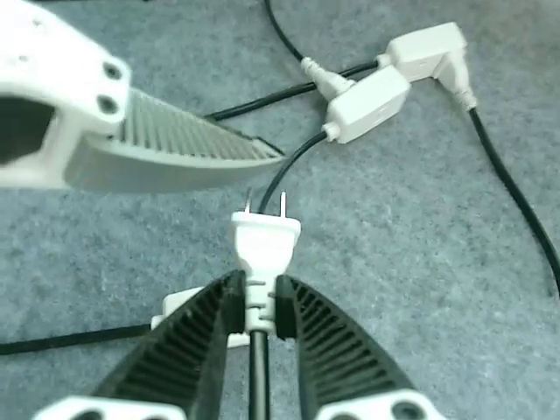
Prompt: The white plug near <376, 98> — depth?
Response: about 8.9 in

